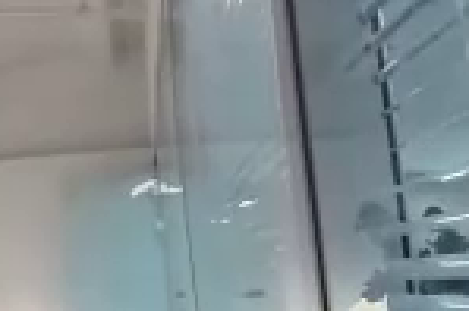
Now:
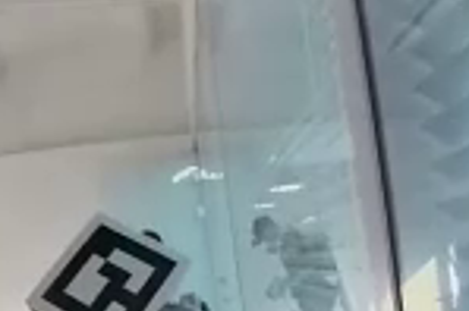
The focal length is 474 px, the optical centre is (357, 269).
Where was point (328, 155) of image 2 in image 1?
[278, 173]
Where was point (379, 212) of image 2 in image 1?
[308, 229]
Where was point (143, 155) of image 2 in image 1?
[102, 168]
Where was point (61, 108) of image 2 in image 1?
[21, 118]
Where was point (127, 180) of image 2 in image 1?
[86, 192]
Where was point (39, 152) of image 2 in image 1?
out of view
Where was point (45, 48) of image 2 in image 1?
[8, 58]
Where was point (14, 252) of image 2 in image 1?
out of view
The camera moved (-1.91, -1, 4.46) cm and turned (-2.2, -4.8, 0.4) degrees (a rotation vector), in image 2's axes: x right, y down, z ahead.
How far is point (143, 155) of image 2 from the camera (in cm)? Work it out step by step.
Same point in image 1: (102, 168)
Lens distortion: too large to triangulate
Depth ≈ 409.9 cm
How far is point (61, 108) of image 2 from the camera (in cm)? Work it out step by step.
Same point in image 1: (21, 118)
Lens distortion: too large to triangulate
Depth ≈ 386.7 cm
